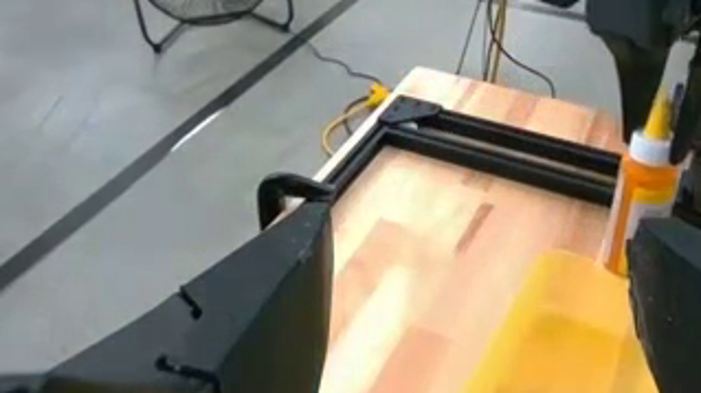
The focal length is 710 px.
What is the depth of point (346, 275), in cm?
67.1
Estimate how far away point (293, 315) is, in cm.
8.0
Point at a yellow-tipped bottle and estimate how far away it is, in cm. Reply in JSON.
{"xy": [644, 198], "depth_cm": 42.3}
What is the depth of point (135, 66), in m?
2.672
